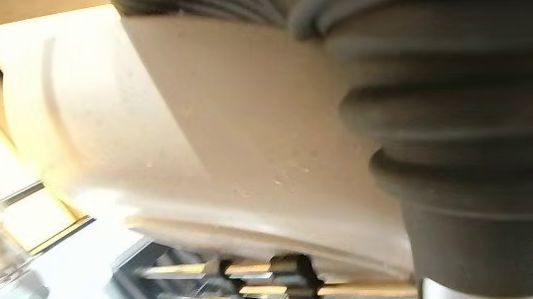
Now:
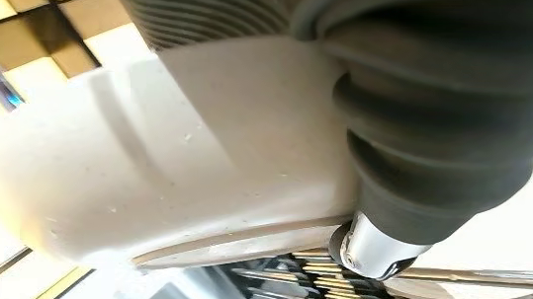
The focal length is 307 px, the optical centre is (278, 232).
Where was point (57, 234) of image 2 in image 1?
moved
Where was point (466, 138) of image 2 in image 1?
on the gripper
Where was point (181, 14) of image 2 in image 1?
on the gripper
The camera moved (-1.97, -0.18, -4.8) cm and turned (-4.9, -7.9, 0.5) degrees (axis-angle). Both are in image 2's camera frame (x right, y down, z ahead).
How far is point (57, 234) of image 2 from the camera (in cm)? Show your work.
In image 1: it moved, so can't triangulate
Depth by eye ≈ 8.9 cm
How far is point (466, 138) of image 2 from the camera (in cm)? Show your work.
In image 1: it moves with the camera, so can't triangulate
Depth by eye ≈ 4.6 cm
